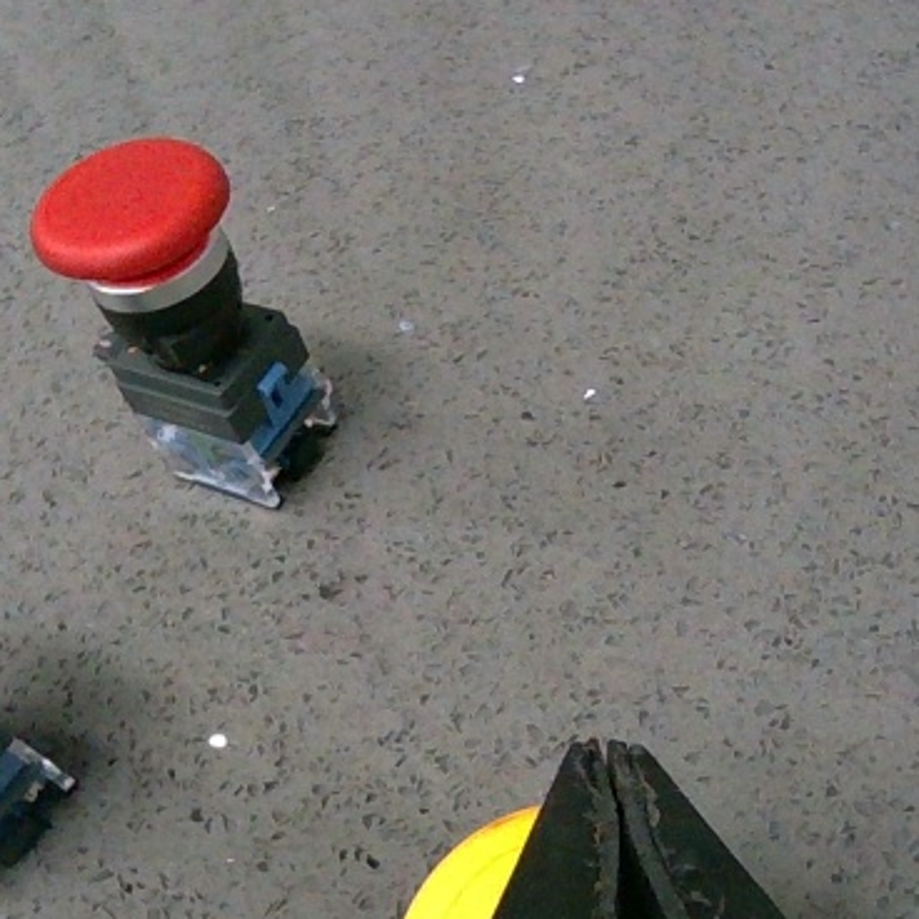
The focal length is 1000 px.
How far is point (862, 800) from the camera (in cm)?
18.3
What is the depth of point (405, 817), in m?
0.194
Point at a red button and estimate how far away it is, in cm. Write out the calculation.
Position in the image: (136, 208)
Opposite edges: (36, 211), (223, 211)
Apparent size = 223 − 36 = 187 px
True size ≈ 3.7 cm
Distance from the camera = focal length × true size / apparent size = 1000 × 3.7 / 187 = 19.8 cm
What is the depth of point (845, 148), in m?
0.290
